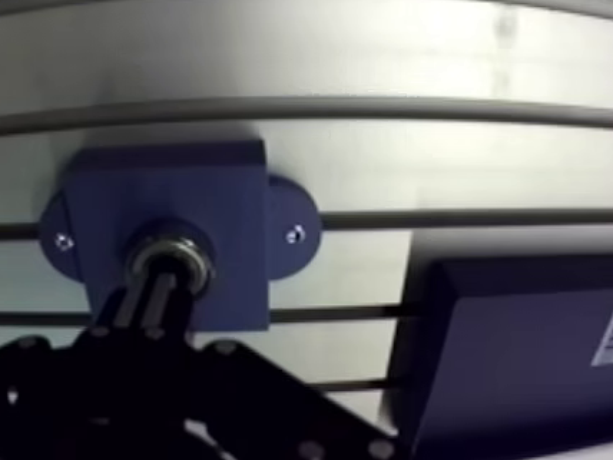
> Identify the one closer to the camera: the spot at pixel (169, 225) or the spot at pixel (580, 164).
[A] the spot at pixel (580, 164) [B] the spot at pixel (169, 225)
B
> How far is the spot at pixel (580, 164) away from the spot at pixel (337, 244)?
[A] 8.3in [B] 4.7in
B
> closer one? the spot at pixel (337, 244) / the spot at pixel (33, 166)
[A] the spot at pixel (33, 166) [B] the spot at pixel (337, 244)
A
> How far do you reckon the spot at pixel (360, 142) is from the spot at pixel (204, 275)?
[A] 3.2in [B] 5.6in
A
